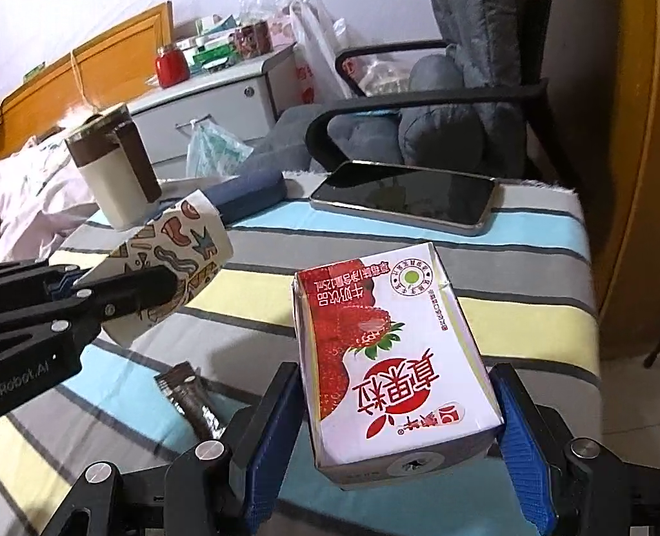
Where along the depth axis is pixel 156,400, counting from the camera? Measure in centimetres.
22.6 cm or so.
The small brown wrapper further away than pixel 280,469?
Yes.
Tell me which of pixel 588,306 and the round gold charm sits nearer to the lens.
I can't find the round gold charm in this picture.
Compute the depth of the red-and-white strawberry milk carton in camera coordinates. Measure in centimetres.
That's 10.7 cm.
